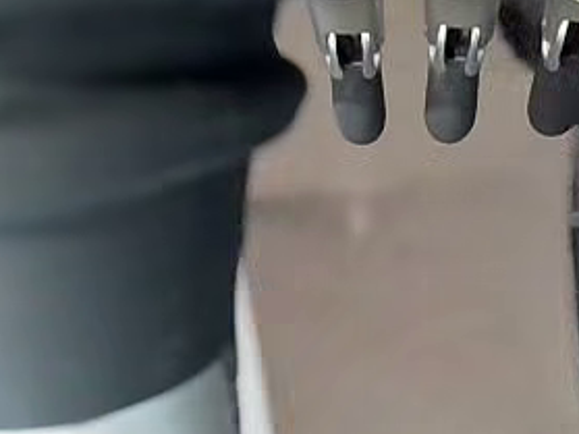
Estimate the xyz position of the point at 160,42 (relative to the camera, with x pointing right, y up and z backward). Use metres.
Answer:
(-0.010, 0.014, -0.056)

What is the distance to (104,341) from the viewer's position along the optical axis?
6.6 cm

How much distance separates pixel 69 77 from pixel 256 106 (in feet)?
0.05

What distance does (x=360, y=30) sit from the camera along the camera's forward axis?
5.33 inches

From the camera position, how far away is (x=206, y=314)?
71mm

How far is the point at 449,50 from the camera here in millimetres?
145

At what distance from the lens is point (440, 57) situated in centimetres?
14.8

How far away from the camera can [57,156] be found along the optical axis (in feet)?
0.18

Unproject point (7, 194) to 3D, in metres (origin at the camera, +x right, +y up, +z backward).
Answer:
(-0.022, 0.002, -0.057)

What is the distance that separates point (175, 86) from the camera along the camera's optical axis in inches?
2.28

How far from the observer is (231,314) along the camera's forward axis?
0.246 feet

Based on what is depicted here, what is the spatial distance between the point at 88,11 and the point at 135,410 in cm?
3.9

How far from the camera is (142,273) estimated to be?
0.211 ft

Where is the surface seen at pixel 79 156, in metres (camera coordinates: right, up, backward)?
(-0.017, 0.005, -0.056)
